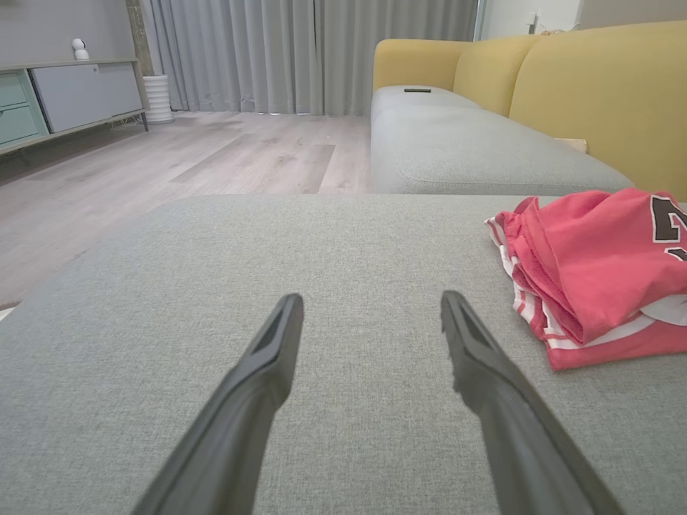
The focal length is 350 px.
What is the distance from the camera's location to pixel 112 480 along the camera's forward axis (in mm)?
178

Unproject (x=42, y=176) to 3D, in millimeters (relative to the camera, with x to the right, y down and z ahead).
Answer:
(-1525, -412, 1843)

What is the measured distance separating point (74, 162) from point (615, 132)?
254.2cm

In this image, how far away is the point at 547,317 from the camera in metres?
0.232

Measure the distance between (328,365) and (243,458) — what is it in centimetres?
16.9

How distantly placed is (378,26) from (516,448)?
13.031 feet

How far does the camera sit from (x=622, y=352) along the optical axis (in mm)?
219

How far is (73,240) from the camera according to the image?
1.222m

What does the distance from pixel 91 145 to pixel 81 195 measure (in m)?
1.046

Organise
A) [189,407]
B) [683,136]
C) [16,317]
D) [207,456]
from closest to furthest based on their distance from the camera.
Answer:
[207,456] → [189,407] → [16,317] → [683,136]

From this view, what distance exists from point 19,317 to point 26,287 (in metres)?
0.895

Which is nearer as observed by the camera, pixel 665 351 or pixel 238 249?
pixel 665 351

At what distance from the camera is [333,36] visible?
340.7 cm

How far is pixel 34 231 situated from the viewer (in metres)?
1.289

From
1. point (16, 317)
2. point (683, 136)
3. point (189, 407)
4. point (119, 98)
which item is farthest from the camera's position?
point (119, 98)

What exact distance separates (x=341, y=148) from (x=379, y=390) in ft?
7.691

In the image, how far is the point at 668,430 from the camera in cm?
18.4

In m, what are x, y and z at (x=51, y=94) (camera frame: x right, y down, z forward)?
(-1.536, -0.863, 1.915)

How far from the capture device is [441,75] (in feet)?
8.697

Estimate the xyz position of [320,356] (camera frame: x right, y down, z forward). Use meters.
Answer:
(-0.015, 0.067, 0.237)

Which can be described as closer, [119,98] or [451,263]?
[451,263]

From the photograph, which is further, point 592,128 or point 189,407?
point 592,128

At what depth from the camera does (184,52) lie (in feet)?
11.643
